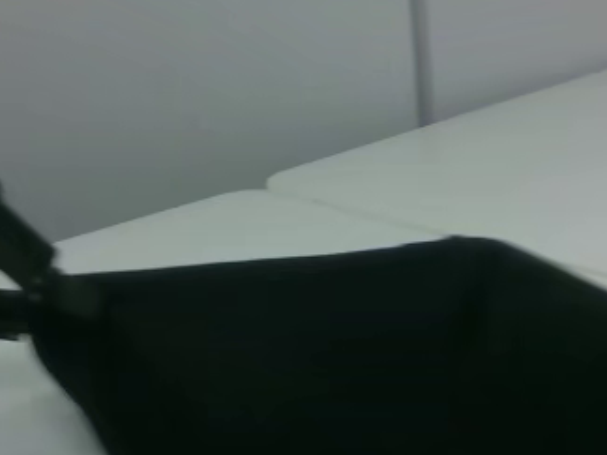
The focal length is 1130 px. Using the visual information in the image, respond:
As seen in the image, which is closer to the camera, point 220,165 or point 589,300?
point 589,300

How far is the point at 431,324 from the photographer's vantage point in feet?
1.691

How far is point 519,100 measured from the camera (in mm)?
992

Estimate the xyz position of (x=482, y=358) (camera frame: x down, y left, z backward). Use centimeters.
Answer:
(5.5, -7.4, -47.9)

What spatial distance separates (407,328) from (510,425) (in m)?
0.096

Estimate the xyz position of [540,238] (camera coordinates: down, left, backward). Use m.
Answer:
(0.007, -0.129, -0.636)

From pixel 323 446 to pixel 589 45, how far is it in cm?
70.3

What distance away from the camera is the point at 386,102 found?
0.966 metres

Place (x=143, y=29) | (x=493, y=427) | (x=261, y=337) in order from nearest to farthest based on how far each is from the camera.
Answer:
(x=493, y=427) → (x=261, y=337) → (x=143, y=29)

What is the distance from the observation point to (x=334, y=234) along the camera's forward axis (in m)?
0.696

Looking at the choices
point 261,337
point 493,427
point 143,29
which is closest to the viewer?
point 493,427

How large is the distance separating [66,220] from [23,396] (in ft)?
1.210

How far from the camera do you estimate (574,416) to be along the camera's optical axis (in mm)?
427

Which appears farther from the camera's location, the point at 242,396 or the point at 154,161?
the point at 154,161

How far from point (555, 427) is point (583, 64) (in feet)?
2.212

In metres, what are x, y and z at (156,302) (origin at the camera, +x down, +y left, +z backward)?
(0.037, 0.072, -0.550)

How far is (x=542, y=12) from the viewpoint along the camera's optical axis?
1.008m

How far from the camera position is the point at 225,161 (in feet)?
3.009

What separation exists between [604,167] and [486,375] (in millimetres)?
323

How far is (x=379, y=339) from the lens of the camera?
50.7 centimetres

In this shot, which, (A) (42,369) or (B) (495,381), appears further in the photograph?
(A) (42,369)

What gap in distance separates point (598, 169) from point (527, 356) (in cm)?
30.8

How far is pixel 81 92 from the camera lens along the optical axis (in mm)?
854
